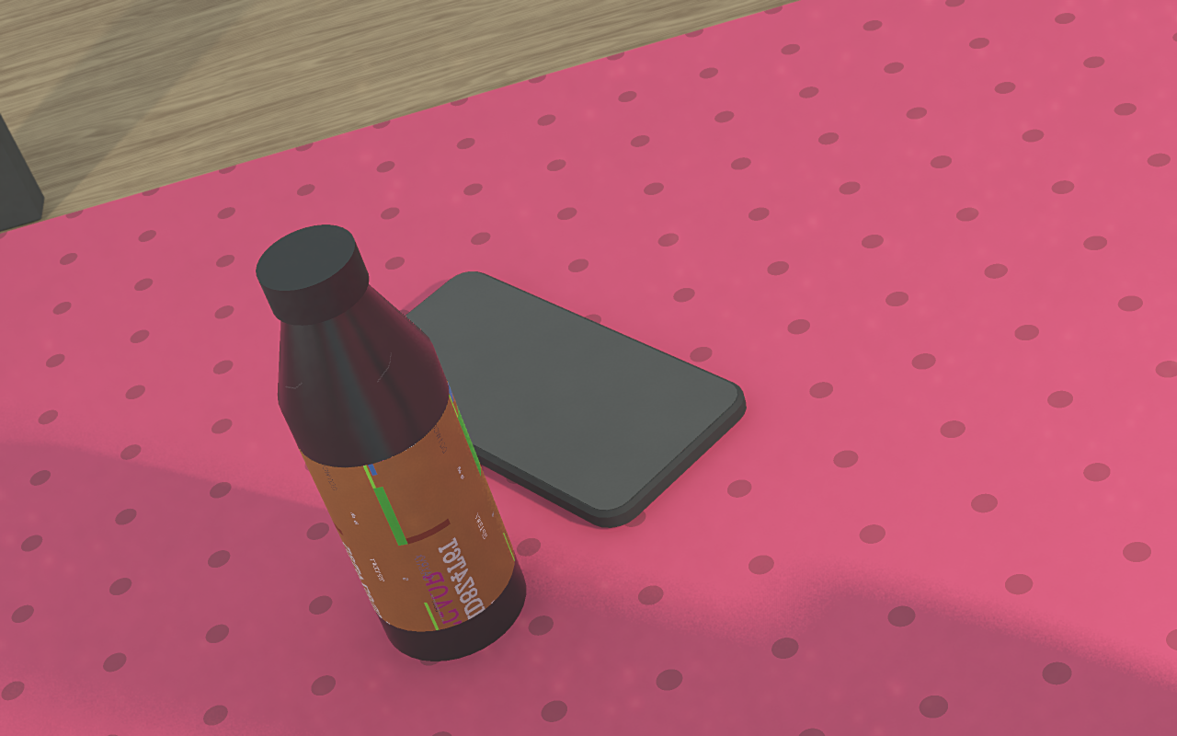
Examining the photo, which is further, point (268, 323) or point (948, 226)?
point (268, 323)

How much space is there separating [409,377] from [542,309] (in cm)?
18.2

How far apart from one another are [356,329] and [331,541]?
151 mm

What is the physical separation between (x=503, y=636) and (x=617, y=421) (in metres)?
0.09

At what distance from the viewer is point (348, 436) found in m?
0.58

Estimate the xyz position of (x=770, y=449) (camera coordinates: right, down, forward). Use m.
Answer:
(0.063, 0.028, 0.680)

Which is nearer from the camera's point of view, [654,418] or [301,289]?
[301,289]

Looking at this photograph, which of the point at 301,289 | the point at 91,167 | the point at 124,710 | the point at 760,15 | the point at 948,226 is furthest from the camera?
the point at 91,167

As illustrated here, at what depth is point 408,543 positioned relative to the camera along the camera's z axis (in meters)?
0.61

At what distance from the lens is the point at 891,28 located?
86.1 cm

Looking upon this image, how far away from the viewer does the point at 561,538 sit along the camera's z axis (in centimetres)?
67.3

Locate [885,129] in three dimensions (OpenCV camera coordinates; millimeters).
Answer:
(121, -97, 805)

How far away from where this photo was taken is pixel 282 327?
578mm

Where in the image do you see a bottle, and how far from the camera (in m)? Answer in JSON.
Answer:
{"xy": [388, 451], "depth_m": 0.585}

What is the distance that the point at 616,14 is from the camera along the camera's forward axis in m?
2.27

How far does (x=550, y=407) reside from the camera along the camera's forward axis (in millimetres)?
713

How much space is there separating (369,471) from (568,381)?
148 millimetres

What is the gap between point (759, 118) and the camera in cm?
83.4
